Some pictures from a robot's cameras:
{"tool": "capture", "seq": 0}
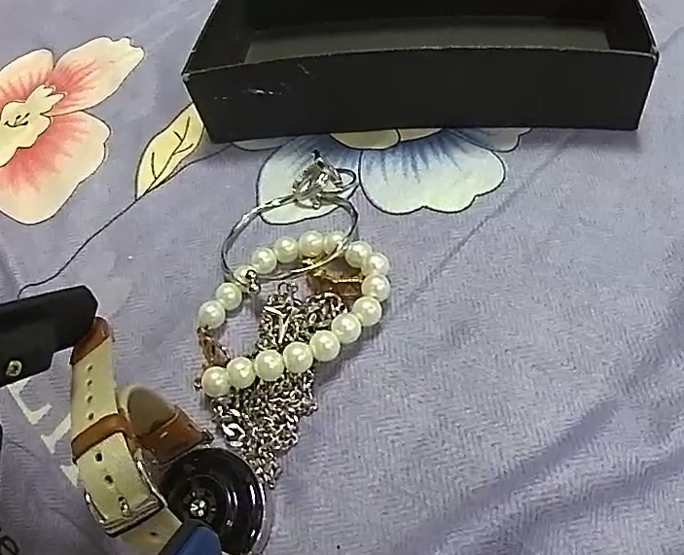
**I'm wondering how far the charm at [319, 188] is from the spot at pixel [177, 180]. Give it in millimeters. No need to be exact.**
67 millimetres

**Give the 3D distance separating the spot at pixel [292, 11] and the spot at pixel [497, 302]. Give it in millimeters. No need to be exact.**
207 millimetres

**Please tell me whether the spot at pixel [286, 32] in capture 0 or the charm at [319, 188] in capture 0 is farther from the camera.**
the spot at pixel [286, 32] in capture 0

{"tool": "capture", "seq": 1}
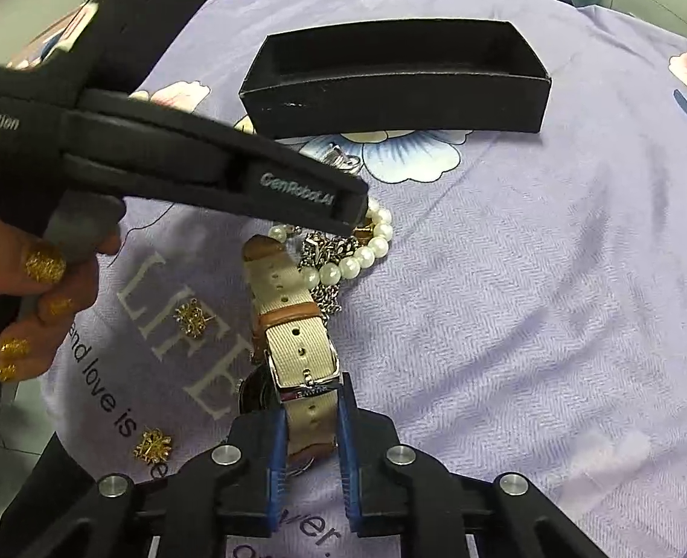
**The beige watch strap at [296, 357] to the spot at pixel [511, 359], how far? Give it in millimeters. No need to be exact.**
89 millimetres

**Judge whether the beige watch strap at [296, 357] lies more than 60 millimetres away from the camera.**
yes

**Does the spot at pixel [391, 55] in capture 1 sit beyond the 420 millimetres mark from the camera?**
no

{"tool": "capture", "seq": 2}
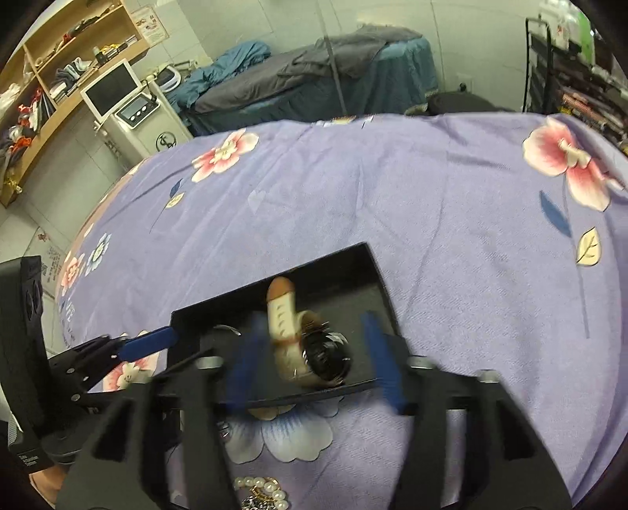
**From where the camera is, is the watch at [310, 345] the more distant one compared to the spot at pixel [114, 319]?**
no

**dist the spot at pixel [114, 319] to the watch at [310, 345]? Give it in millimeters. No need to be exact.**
349 millimetres

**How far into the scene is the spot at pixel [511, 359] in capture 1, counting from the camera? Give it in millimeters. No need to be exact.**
138 millimetres

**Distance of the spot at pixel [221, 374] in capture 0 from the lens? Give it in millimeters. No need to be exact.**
186 millimetres

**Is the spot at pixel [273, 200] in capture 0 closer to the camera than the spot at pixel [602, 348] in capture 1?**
no

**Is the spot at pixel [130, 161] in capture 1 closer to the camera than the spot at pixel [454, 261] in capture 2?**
yes

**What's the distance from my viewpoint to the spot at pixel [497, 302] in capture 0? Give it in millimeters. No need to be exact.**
196 millimetres

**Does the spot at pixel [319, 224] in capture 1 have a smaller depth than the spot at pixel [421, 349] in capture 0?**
yes

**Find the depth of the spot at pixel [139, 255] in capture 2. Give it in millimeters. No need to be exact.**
355 millimetres

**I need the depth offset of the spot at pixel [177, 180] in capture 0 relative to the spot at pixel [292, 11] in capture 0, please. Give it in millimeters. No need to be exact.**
-46 millimetres

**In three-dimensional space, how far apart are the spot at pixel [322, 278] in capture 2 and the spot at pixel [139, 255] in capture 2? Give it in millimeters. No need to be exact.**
359 millimetres

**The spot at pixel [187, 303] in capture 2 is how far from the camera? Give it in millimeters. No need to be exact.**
256 millimetres

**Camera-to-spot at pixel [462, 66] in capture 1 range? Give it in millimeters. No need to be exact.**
255 millimetres

